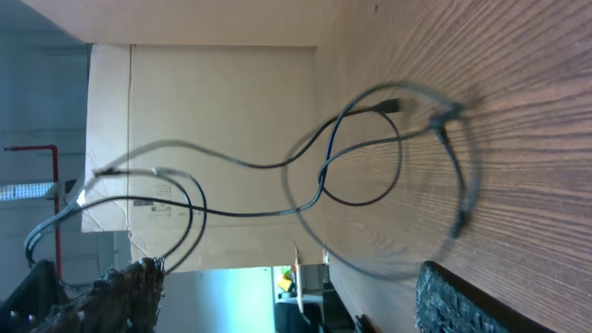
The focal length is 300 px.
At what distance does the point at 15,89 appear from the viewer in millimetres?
2906

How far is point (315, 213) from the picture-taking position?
1.061 meters

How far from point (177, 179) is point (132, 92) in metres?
0.336

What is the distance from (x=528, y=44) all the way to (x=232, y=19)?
30.45 inches

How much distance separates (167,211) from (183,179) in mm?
118

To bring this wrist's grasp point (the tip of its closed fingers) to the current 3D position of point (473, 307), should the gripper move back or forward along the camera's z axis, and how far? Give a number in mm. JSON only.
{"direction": "back", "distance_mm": 25}

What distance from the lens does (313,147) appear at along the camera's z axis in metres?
1.070

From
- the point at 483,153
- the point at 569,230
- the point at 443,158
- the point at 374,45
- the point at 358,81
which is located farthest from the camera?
the point at 358,81

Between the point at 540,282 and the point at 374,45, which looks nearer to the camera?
the point at 540,282

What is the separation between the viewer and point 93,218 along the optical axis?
3.260 ft

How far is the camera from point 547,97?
19.8 cm

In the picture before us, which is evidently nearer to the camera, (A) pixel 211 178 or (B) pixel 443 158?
(B) pixel 443 158

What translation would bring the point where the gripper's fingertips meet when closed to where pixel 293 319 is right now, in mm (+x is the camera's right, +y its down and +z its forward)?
(1, 1825, 3504)

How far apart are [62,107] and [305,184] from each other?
306.1 centimetres

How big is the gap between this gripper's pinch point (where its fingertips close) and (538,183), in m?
0.205

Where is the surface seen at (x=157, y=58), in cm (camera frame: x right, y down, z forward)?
(-47.1, -36.8, 103.7)

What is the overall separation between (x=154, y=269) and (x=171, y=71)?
108.3 cm

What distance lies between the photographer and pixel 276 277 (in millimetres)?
3777

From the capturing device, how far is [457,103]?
29.0 cm

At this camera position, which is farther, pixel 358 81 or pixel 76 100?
pixel 76 100

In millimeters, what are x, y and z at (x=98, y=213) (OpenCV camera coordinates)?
(-651, 161, 996)

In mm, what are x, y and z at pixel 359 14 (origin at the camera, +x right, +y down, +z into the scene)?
(124, -284, 564)

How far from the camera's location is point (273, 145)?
41.65 inches

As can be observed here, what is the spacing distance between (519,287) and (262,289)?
385.3cm

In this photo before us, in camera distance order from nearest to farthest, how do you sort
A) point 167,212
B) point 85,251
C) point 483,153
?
point 483,153, point 167,212, point 85,251

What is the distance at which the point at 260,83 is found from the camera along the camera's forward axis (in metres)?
1.062

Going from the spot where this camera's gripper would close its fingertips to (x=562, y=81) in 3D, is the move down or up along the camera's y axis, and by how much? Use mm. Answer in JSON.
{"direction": "up", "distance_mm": 87}
